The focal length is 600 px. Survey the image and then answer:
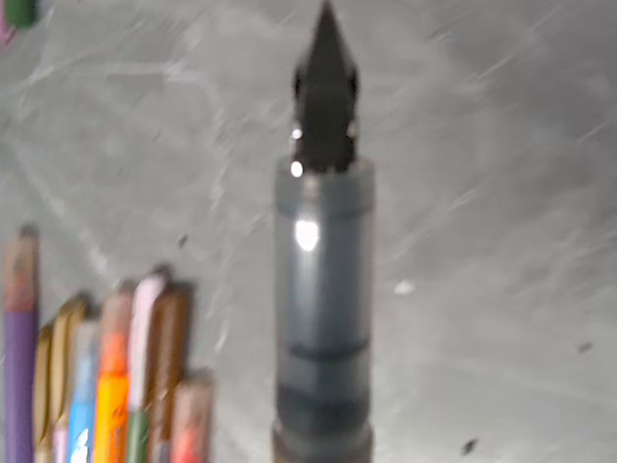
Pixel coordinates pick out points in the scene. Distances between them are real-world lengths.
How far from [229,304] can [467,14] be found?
15.4 cm

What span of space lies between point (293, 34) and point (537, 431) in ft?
0.581

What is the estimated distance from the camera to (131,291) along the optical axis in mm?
300

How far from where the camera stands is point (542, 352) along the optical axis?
21.8cm

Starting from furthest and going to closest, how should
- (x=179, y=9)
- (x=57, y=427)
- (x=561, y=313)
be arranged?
(x=57, y=427)
(x=179, y=9)
(x=561, y=313)

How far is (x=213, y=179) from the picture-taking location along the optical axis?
0.911ft

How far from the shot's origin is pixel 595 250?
8.28 inches

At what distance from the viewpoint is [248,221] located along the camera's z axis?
0.888 feet

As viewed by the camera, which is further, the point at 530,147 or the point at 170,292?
the point at 170,292

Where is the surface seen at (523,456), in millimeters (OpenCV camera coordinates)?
(79, 76, 222)

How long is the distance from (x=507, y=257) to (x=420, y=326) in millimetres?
42

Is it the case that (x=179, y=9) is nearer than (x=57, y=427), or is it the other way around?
(x=179, y=9)

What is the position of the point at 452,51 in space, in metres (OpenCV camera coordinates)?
(0.056, -0.066, 0.230)

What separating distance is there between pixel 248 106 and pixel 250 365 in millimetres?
109

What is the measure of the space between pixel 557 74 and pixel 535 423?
0.119 m

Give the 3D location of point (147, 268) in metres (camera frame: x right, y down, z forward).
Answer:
(-0.078, 0.016, 0.295)

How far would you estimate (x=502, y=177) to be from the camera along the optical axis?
0.731ft

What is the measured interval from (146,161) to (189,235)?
43 mm

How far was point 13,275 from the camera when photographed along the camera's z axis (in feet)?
1.058

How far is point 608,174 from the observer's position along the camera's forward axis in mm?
208

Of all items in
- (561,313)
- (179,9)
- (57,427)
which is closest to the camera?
(561,313)

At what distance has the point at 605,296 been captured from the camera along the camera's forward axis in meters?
0.209
